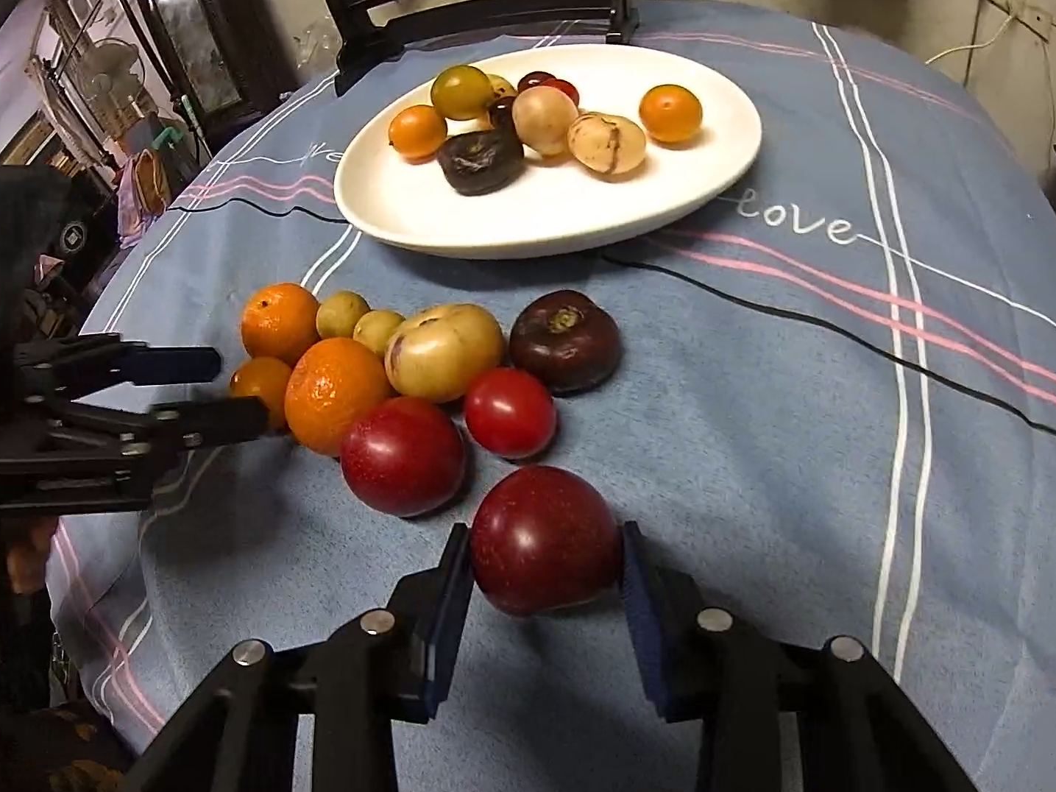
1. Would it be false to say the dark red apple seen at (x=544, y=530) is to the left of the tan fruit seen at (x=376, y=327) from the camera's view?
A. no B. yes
B.
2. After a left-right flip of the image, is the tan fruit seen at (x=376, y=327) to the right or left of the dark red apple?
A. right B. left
A.
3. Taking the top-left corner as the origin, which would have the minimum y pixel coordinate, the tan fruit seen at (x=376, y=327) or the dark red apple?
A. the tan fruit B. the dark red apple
A.
